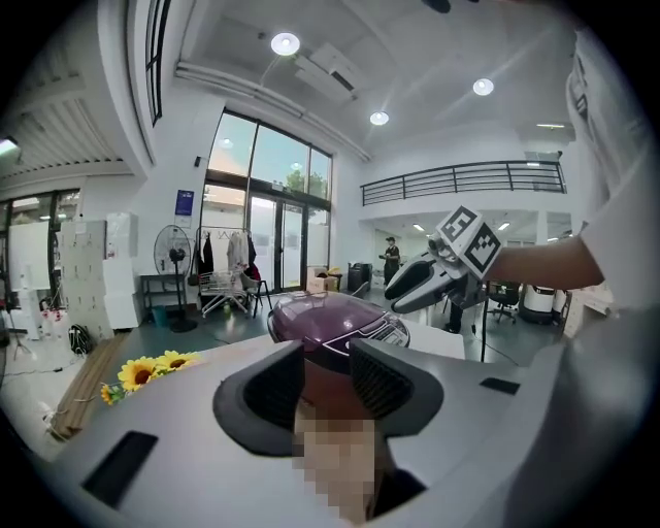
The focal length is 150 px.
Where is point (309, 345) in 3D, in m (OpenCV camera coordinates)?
(-0.027, 0.138, 0.247)

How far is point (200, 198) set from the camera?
226.8 centimetres

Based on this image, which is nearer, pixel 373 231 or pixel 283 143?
pixel 283 143

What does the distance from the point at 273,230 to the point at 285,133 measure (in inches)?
111.15

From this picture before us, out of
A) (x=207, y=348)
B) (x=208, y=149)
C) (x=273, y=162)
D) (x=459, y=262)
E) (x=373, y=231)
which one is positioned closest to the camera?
(x=459, y=262)

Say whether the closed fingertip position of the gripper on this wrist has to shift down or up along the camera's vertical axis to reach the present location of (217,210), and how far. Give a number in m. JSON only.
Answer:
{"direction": "up", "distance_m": 1.163}

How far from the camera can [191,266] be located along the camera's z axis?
2.258m

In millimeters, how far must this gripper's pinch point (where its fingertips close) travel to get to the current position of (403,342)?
221

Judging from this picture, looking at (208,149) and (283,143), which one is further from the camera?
(283,143)

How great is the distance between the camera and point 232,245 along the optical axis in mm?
2683

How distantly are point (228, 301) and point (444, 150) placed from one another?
6.689 metres

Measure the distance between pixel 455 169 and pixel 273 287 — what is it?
5897 millimetres

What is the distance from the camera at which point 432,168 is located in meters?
3.595

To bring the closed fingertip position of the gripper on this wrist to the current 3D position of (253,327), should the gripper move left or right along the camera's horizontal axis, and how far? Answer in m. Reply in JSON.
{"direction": "left", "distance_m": 1.076}

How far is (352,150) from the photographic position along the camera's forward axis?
4.639 m

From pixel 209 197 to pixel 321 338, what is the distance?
11.782 ft

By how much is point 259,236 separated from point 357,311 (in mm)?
3596

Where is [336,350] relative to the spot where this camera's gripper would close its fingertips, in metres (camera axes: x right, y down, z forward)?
(0.010, 0.080, 0.117)

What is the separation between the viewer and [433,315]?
8.801ft

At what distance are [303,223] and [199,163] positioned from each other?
9.396 ft

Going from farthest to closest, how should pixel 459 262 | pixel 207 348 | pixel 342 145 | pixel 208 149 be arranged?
pixel 342 145
pixel 208 149
pixel 207 348
pixel 459 262

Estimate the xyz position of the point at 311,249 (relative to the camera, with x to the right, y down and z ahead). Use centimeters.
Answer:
(-40.4, -48.3, 458.2)

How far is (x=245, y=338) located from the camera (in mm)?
1788

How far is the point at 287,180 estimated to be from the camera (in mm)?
3774

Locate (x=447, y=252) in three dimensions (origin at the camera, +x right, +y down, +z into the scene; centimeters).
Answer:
(18.9, -2.1, 20.6)

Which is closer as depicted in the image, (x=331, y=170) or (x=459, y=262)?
(x=459, y=262)

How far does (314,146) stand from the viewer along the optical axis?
4189 millimetres
